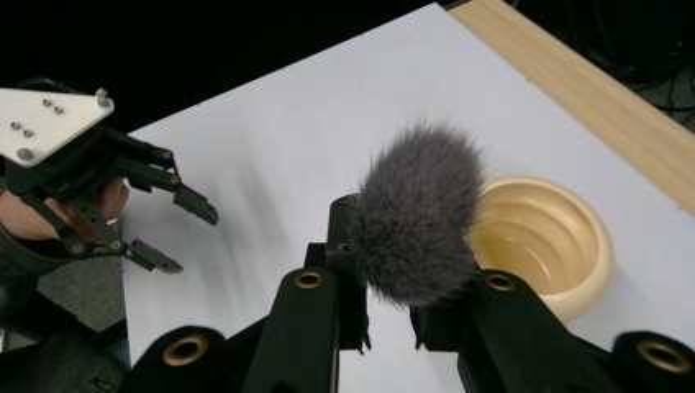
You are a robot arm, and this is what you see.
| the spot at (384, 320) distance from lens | 30 cm |
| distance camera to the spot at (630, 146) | 38 cm |
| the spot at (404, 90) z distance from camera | 44 cm |
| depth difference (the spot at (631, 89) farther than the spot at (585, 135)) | 86 cm |
